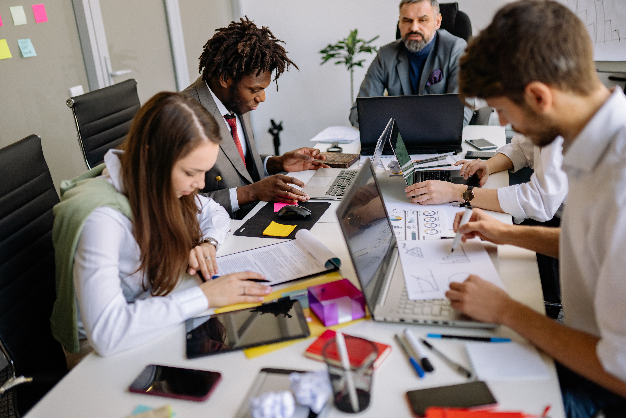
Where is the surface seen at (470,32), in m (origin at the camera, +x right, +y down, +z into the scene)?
(1.02, -1.14, 2.90)

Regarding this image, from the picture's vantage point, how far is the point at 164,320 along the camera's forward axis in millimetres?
966

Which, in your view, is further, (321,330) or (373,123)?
(373,123)

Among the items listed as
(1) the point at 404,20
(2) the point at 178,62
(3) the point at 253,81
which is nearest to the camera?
(3) the point at 253,81

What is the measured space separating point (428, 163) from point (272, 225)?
2.96ft

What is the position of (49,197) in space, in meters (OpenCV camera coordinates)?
(-0.79, -0.04, 1.34)

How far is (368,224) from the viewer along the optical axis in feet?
3.58

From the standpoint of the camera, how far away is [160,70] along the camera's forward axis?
3.55 meters

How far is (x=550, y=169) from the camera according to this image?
56.2 inches

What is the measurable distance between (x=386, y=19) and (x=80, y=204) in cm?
334

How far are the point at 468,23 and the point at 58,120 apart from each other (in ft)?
8.78

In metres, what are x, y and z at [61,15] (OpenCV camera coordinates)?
(-1.53, -1.18, 2.72)

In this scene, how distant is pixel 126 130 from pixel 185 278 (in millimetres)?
1279

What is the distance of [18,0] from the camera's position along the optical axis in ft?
8.14

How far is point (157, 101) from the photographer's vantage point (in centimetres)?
109

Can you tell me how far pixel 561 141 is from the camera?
1409 mm

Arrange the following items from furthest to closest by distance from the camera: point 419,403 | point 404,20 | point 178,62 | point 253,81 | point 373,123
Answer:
point 178,62 → point 404,20 → point 373,123 → point 253,81 → point 419,403

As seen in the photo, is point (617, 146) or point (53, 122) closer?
point (617, 146)

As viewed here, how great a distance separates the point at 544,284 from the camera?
176 cm

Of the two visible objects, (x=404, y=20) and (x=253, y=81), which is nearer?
(x=253, y=81)

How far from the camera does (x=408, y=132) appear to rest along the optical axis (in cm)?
214

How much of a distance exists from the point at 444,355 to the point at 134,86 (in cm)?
202

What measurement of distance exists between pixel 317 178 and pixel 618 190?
4.28ft
